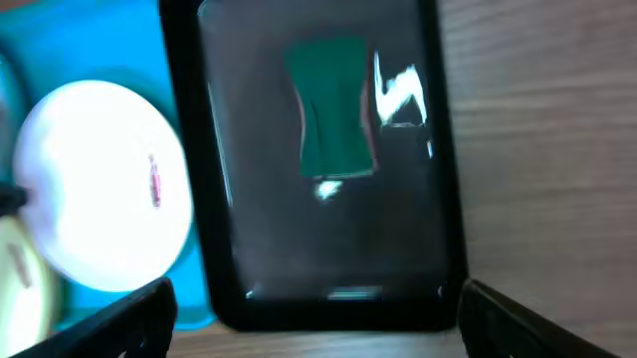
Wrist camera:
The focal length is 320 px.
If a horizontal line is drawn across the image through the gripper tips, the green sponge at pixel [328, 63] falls above it.
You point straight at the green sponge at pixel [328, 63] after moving 0.8 cm to the right and 5.1 cm up.
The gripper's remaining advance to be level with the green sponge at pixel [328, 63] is 15.7 cm.
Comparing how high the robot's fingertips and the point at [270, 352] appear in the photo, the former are higher.
